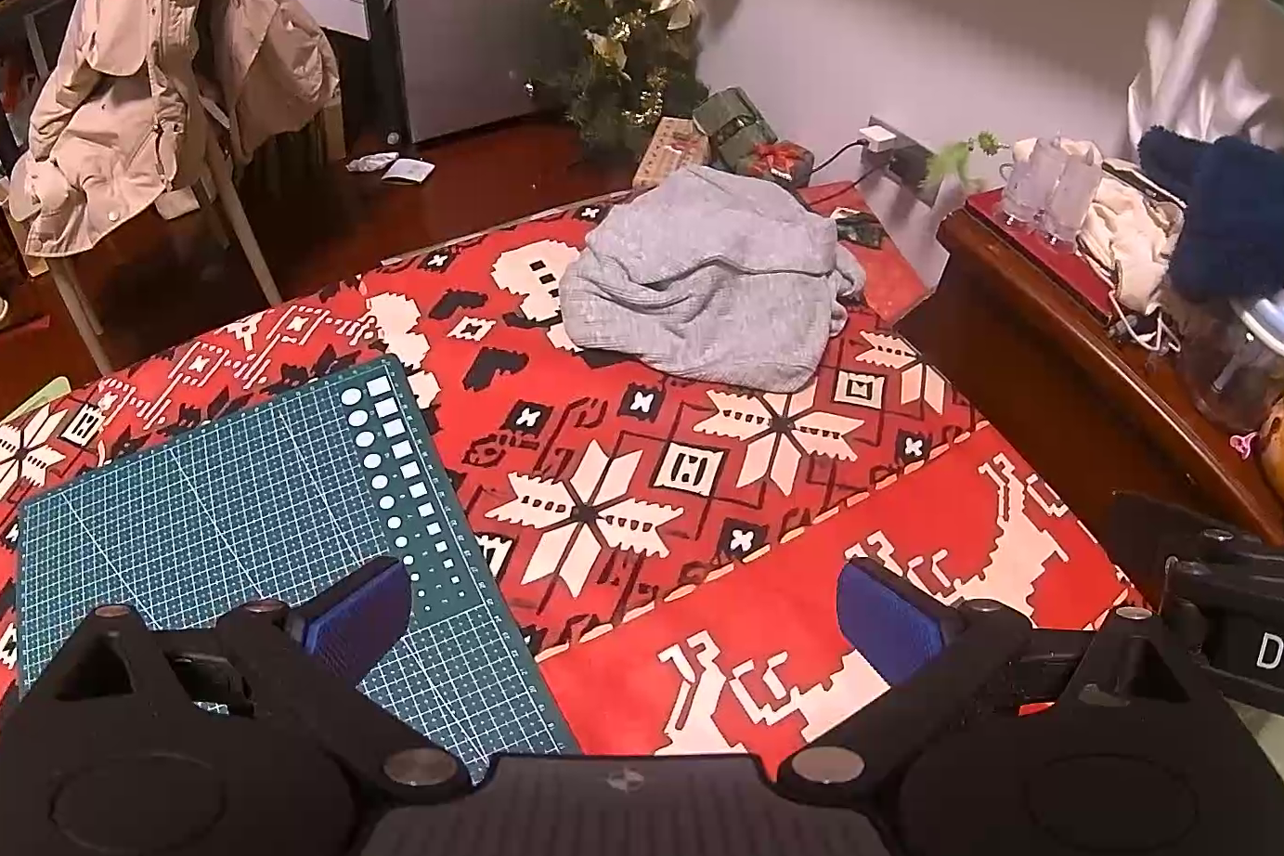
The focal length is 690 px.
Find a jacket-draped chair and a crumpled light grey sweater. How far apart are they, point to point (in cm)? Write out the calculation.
Jacket-draped chair: pixel (164, 72), depth ≈ 68.9 cm
Crumpled light grey sweater: pixel (703, 294), depth ≈ 42.1 cm
Difference across the image ≈ 75.9 cm
Depth difference = 68.9 − 42.1 = 26.8 cm
Distance = √(difference across the image² + depth difference²) = √(75.9² + 26.8²) = 80.5 cm
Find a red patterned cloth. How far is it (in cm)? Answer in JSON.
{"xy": [721, 489], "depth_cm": 37.2}
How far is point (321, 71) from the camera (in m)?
1.000
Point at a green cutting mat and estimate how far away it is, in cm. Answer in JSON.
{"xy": [259, 516], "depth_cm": 34.4}
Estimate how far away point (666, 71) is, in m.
1.386
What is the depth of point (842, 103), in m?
1.114
